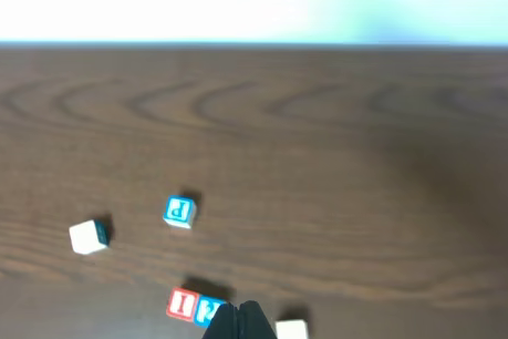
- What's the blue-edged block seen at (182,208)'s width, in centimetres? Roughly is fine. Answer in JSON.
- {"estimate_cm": 3}
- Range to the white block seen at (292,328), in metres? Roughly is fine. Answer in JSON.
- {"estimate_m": 0.38}
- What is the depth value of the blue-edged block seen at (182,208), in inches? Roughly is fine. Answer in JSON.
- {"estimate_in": 17}
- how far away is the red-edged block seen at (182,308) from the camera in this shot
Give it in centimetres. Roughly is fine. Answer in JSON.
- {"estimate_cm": 39}
